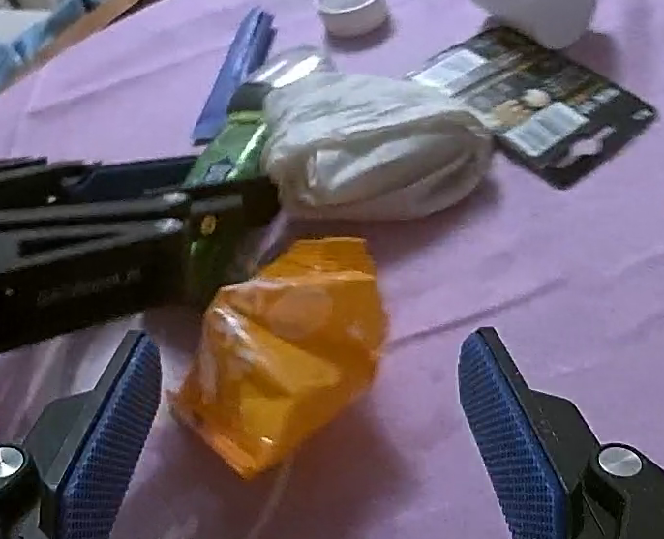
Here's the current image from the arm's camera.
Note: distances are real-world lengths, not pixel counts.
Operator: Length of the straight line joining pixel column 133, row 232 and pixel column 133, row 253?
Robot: It comes to 0.010 meters.
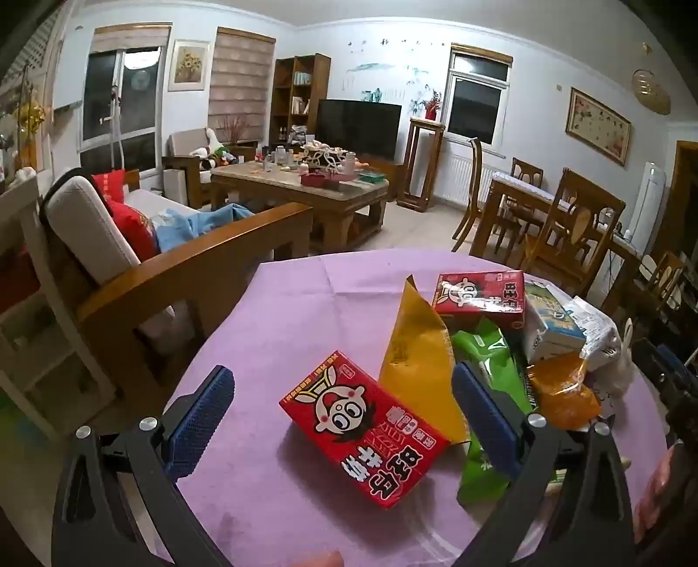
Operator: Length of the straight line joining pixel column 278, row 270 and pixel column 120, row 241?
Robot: It comes to 0.552 meters.
